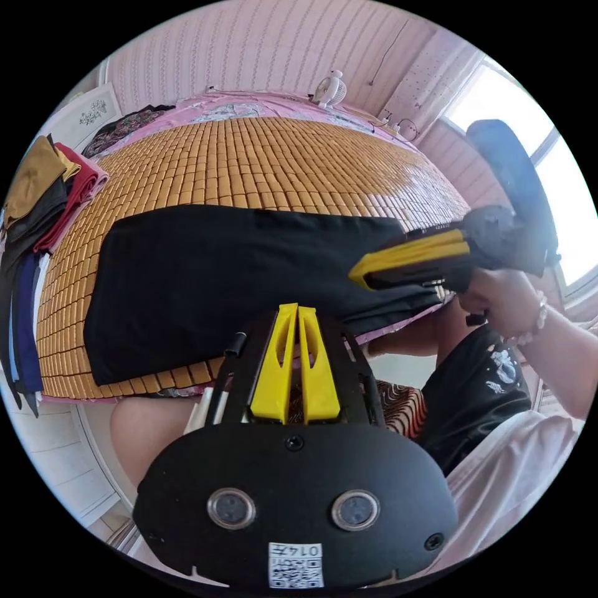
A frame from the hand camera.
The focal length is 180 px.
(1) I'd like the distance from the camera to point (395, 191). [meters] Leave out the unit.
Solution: 0.380
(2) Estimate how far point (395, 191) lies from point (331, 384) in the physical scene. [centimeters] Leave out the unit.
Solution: 51.8
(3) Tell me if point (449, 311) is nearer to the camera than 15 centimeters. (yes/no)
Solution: No.
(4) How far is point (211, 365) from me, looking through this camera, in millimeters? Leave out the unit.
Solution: 175
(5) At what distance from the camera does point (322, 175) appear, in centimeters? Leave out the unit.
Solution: 33.0
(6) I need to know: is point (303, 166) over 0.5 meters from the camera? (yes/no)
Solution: No.
